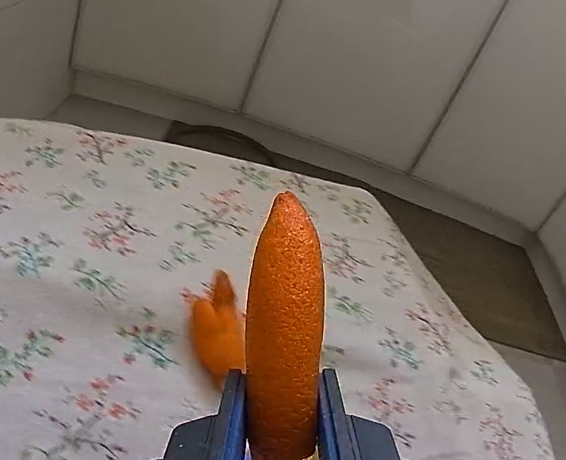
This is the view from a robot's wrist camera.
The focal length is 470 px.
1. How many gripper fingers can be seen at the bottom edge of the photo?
Two fingers.
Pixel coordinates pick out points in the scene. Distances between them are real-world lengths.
2. How far is the spot at column 484, row 231 from the spot at column 414, row 235?
26.6 cm
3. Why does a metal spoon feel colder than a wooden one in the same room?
Metal conducts heat away from your hand faster than wood does.
4. Distance from the spot at column 64, row 139 to the spot at column 154, row 229?
14.8 cm
5. Not the pixel distance, the real one: how far is the spot at column 354, row 25 from the long orange peel seen at column 285, row 328?
87.9 cm
6. The long orange peel seen at column 285, row 328 vs the spot at column 42, row 4, which is nearer the lens?
the long orange peel seen at column 285, row 328
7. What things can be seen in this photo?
There are two orange items that look like pieces of peel, a floral cloth, the gripper's dark fingers, and pale wall or cabinet panels behind.
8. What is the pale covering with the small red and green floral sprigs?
It looks like a tablecloth with a floral print.
